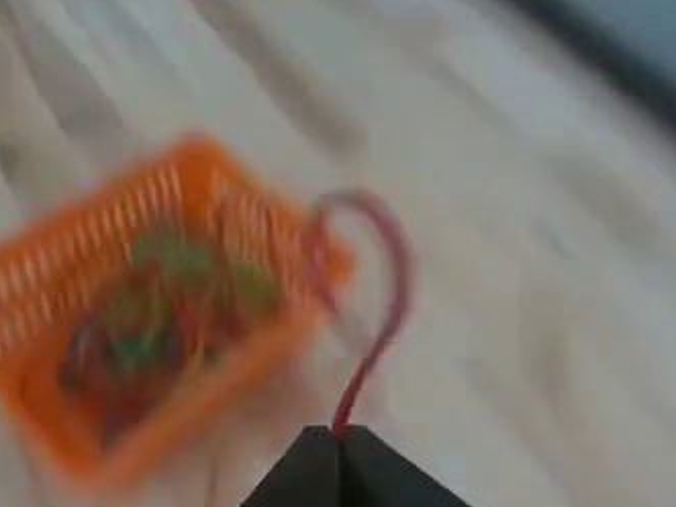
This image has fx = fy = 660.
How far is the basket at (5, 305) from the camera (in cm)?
28.7
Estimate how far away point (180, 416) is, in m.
0.249
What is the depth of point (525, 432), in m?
0.311
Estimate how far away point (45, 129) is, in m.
0.401
